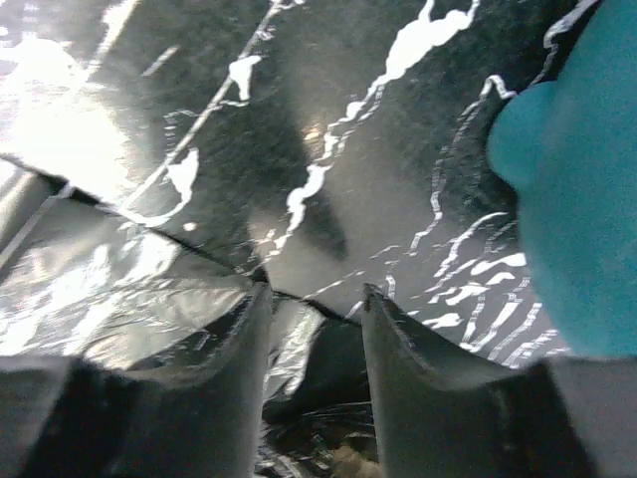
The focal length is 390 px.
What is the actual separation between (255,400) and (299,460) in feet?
0.340

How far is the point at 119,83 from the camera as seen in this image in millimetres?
98

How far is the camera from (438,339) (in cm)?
9.1

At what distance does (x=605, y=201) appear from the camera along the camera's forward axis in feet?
0.328

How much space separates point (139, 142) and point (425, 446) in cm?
10.1

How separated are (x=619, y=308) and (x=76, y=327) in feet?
0.557

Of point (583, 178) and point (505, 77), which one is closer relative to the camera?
point (583, 178)

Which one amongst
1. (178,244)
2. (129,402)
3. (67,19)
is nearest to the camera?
(129,402)

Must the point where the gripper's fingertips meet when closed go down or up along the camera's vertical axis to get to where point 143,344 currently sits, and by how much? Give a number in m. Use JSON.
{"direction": "down", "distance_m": 0.020}

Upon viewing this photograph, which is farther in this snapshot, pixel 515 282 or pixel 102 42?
pixel 515 282

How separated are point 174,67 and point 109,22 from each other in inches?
0.64

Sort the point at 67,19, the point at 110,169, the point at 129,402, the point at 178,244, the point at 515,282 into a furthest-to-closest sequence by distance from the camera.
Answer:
the point at 515,282
the point at 178,244
the point at 110,169
the point at 67,19
the point at 129,402

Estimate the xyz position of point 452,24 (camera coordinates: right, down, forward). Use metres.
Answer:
(0.039, -0.065, 0.115)

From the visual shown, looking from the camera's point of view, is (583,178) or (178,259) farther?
(178,259)

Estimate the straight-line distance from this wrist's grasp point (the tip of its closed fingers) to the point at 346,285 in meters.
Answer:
0.020

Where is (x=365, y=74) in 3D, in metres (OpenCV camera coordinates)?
(0.013, -0.050, 0.116)

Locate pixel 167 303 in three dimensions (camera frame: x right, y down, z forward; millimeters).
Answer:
(-57, 22, 142)

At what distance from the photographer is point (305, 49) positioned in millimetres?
106

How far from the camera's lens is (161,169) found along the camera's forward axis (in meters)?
0.114

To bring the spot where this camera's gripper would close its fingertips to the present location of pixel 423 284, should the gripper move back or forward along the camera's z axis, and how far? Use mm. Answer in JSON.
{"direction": "forward", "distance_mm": 30}

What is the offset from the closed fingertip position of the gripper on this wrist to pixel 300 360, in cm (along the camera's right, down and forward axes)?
(-0.9, 3.6, 3.5)

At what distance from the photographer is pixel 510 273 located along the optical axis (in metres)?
0.195

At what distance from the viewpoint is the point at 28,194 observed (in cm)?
10.6

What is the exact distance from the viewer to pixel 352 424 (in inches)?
7.90

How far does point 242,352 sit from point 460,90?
0.348 feet

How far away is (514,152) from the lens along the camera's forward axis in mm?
134

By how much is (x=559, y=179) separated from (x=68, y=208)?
0.145 meters
